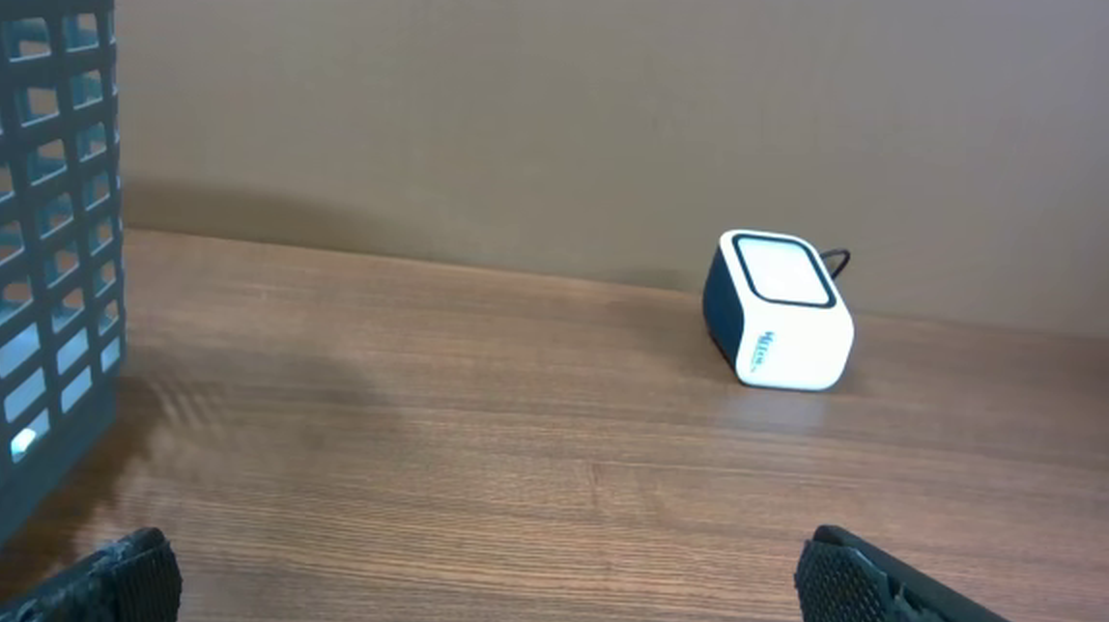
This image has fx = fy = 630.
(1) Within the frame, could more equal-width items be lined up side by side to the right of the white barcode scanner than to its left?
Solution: No.
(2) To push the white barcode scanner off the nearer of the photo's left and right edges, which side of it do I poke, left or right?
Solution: Left.
